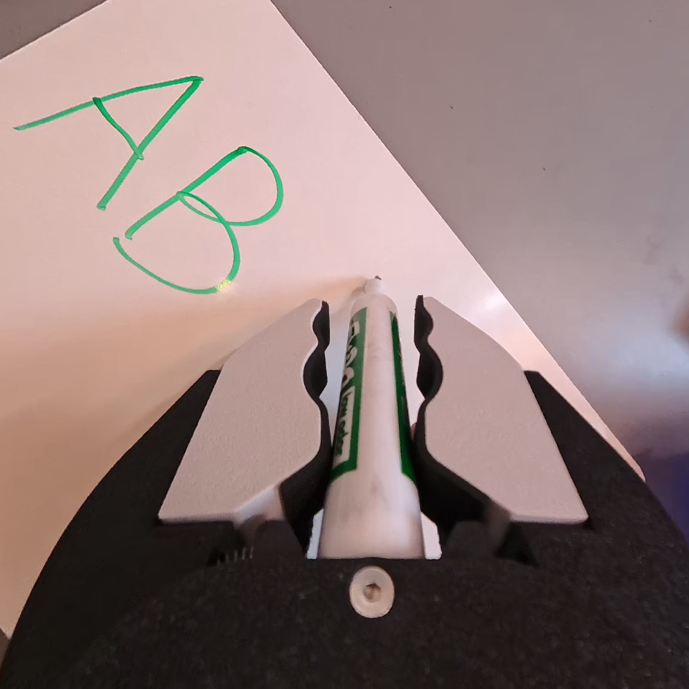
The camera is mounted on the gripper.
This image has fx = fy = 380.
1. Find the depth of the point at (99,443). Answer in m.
0.156 metres
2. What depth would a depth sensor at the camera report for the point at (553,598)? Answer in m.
0.049 metres
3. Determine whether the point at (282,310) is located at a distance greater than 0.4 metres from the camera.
no
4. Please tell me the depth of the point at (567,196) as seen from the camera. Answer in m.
0.169 metres
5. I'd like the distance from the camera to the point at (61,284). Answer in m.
0.158 metres
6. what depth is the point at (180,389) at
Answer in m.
0.158 metres
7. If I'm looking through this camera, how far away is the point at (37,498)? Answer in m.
0.155 metres
